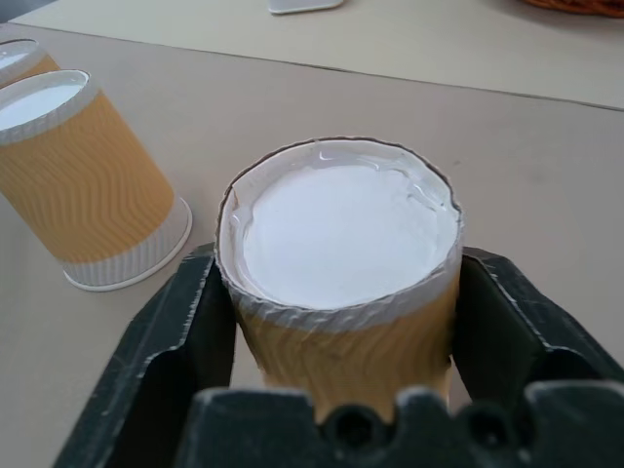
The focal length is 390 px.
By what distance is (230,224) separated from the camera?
0.087m

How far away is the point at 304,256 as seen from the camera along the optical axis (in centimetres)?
8.0

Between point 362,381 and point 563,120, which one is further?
point 563,120

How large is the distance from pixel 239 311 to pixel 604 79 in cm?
27.3

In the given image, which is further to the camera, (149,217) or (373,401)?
(149,217)

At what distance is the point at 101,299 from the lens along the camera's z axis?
18.1 cm

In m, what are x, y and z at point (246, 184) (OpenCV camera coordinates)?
(-0.015, -0.011, 0.093)

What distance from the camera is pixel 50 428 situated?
0.140 meters

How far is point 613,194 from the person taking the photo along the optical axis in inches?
6.73

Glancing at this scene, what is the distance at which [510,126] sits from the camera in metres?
0.217

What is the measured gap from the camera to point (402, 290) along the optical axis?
0.067 meters

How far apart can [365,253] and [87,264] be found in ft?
0.529

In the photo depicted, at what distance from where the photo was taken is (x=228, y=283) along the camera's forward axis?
0.076 metres

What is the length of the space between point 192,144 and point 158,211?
0.084 metres

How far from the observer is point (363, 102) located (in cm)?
26.2

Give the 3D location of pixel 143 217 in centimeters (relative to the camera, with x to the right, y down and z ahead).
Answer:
(-8.0, -0.7, 18.9)

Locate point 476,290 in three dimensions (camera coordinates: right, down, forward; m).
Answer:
(0.034, 0.012, 0.077)

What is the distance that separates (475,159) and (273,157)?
14.6cm

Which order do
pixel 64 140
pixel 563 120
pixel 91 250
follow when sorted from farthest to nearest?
pixel 563 120 > pixel 91 250 > pixel 64 140

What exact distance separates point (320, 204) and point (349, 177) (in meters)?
0.011

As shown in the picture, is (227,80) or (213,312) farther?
(227,80)

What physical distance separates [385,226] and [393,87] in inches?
8.58

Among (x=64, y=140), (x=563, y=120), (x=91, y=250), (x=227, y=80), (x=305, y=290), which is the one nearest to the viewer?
(x=305, y=290)
